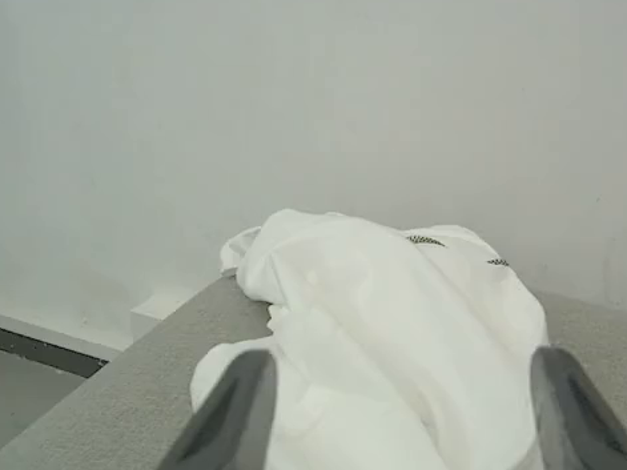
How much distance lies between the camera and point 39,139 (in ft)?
2.790

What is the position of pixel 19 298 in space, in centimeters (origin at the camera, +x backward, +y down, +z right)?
(-99.9, 9.4, -41.2)

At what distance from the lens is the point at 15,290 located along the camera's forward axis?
0.993m

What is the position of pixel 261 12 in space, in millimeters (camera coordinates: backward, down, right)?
(-664, -214, -49)

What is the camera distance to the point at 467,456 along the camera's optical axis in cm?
27.6

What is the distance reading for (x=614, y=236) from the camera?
0.596 metres

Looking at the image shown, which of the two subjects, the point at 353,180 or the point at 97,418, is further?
the point at 353,180

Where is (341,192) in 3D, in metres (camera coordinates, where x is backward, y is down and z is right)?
(-0.706, -0.044, 0.030)

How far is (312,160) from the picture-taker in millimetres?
706

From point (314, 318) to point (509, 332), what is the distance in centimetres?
10.6

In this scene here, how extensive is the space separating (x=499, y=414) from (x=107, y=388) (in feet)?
0.724

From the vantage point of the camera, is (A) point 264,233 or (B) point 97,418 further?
(A) point 264,233

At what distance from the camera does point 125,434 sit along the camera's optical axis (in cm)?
33.8

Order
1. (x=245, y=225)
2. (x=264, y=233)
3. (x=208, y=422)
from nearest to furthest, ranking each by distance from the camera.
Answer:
(x=208, y=422) → (x=264, y=233) → (x=245, y=225)

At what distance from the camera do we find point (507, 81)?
0.586 m

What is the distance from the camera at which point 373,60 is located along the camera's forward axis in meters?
0.633

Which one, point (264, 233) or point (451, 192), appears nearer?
point (264, 233)

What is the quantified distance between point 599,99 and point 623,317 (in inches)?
8.50

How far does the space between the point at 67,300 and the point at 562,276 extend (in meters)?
0.671

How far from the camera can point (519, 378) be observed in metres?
0.299

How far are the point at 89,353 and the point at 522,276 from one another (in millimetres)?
635

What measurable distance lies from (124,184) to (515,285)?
0.574 metres

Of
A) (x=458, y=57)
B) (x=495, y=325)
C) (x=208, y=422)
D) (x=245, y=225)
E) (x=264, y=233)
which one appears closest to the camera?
(x=208, y=422)
